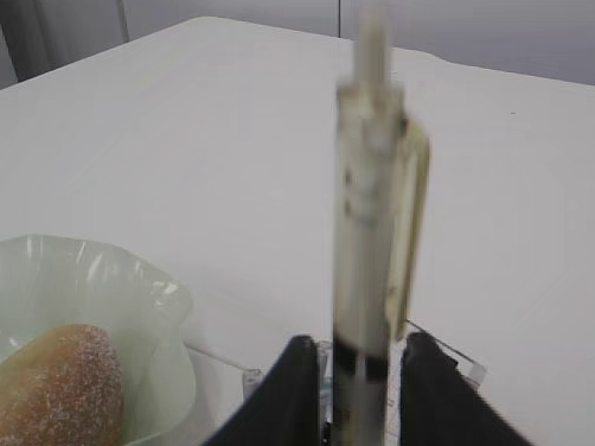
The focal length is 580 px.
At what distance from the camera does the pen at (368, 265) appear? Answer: 10.0 cm
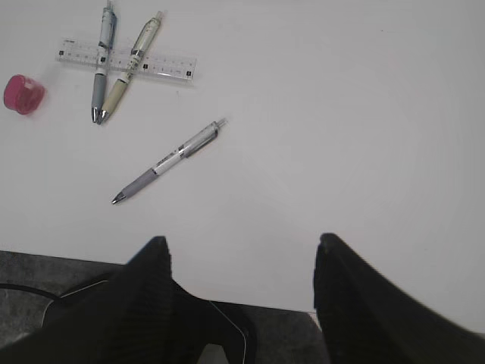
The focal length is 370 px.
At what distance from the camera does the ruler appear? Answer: 41.7 cm
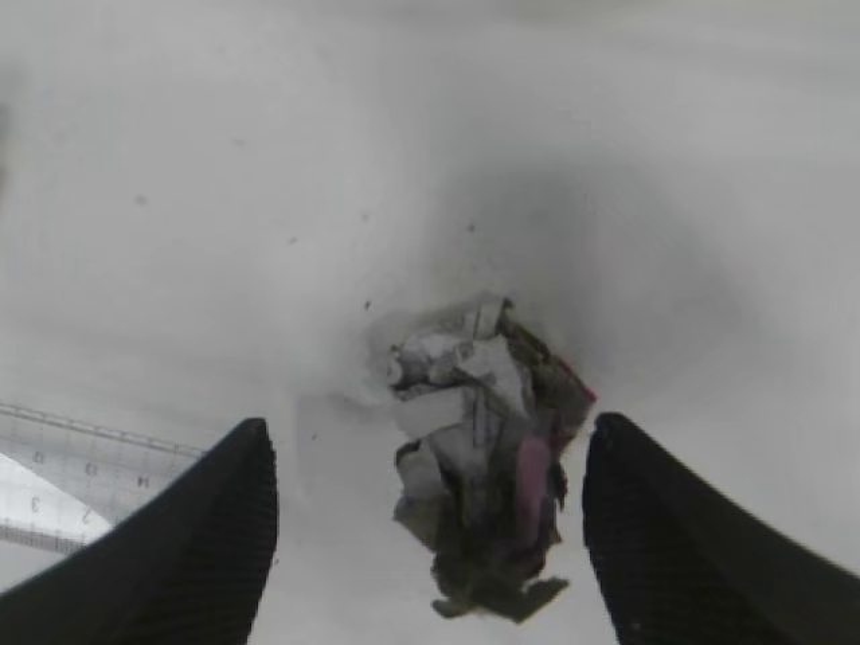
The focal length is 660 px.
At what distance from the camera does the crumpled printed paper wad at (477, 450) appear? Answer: 10.4 cm
